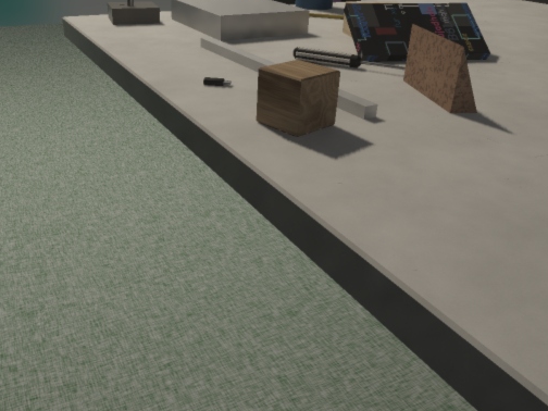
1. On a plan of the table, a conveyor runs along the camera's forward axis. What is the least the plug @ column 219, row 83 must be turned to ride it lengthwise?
85°
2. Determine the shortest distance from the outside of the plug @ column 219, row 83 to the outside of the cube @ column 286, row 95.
86 mm
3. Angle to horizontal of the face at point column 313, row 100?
90°
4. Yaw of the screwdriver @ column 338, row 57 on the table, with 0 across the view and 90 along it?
26°
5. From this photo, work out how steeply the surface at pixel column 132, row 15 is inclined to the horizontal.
90°
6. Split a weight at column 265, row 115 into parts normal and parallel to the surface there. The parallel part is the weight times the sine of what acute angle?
90°
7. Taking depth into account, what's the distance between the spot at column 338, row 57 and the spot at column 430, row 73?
121 mm
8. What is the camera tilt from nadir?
62°
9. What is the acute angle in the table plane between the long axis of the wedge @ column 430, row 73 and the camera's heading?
12°
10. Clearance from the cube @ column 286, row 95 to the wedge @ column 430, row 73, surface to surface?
109 mm
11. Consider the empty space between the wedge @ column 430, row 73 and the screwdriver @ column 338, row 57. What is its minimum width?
11 mm
